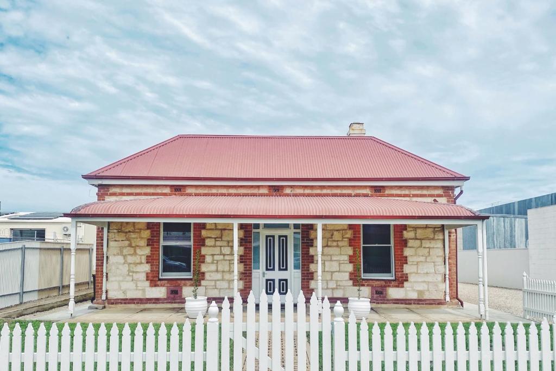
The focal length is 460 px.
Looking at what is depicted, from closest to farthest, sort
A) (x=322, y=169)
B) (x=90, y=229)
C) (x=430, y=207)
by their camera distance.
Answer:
(x=430, y=207), (x=322, y=169), (x=90, y=229)

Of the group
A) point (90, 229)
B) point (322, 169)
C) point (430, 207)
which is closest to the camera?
point (430, 207)

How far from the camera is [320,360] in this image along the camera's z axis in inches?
283

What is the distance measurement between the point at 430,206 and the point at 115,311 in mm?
9198

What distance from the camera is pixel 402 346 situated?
484cm

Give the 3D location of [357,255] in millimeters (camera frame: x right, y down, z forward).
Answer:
(2281, 2022, 13328)

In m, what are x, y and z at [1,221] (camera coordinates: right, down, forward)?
(-16.22, 2.14, 27.12)

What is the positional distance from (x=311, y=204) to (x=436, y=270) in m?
4.48

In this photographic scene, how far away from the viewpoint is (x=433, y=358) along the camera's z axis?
16.2 ft

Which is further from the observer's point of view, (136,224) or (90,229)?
(90,229)

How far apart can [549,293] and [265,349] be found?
8.57 metres

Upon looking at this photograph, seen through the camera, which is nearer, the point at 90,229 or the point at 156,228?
the point at 156,228

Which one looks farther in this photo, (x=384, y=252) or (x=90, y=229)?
(x=90, y=229)

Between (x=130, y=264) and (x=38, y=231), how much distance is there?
16.6 m

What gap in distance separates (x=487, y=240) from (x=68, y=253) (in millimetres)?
24627

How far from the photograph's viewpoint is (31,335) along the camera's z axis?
479cm

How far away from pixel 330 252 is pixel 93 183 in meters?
7.55

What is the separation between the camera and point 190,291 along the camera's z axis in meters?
13.7

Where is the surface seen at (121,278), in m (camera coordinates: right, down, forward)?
(-4.64, 2.77, 13.67)

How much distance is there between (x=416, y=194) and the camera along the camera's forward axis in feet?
47.4

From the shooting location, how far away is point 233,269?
1382 centimetres

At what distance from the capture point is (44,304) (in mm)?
13172

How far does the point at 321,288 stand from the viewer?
12.6 m
